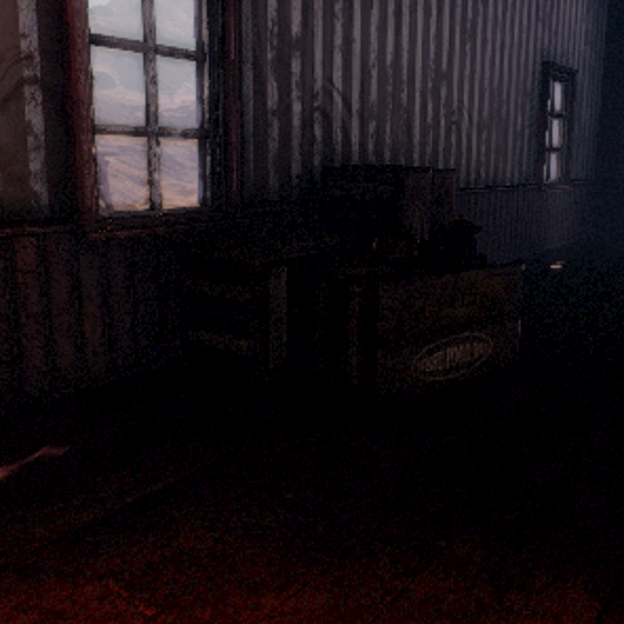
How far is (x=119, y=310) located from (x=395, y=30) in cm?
316

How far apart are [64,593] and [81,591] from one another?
0.04 m

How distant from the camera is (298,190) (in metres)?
4.61

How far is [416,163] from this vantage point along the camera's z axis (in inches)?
225

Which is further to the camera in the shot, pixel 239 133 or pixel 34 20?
pixel 239 133

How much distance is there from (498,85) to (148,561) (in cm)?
605

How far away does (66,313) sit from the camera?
343cm

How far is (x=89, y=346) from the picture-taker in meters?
3.56

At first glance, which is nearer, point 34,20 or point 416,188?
point 34,20

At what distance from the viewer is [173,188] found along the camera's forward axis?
5954 cm

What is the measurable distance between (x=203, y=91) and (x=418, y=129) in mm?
2332

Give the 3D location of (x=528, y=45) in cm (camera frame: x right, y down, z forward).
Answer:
(245, -301, 712)

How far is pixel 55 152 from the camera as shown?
3288 millimetres

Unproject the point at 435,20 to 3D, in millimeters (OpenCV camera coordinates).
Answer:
(1091, -2542, 5592)

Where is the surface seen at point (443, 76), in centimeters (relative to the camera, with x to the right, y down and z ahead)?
(121, -213, 584)

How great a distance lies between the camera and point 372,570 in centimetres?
203

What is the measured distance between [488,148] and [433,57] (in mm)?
1419

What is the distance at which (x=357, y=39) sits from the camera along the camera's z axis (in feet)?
15.8

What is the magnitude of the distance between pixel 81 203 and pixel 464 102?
412cm

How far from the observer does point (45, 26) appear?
314 centimetres
